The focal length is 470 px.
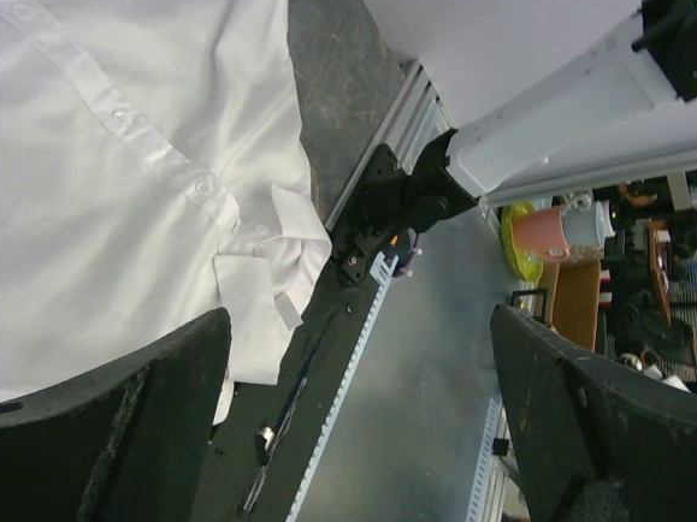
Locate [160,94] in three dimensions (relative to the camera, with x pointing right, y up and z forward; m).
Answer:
(-0.152, 0.135, 0.384)

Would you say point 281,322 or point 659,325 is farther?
point 659,325

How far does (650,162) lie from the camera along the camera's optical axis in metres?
0.726

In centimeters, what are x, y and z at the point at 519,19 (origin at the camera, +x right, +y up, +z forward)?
(23.8, 33.7, 64.0)

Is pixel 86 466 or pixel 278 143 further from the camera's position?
pixel 278 143

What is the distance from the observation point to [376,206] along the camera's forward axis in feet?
1.811

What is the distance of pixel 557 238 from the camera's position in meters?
0.867

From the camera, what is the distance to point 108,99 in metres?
0.351

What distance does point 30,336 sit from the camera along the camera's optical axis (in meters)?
0.293

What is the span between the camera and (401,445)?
583mm

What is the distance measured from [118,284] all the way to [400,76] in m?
0.522

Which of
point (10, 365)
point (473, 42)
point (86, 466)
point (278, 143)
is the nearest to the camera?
point (86, 466)

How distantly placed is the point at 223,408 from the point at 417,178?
0.297m

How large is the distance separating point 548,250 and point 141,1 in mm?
780

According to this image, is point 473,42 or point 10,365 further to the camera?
point 473,42

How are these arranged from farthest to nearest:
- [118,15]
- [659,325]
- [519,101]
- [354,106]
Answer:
[659,325], [354,106], [519,101], [118,15]

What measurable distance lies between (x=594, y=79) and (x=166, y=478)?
0.388 metres

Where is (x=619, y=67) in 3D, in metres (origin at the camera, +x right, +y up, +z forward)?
(0.202, 0.144, 0.339)

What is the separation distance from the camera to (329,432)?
1.608 feet

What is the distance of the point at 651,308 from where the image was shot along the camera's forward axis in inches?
125.36

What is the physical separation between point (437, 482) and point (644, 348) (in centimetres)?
326.6

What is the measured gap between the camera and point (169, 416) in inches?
4.00

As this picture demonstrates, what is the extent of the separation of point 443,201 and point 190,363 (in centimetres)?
40.7
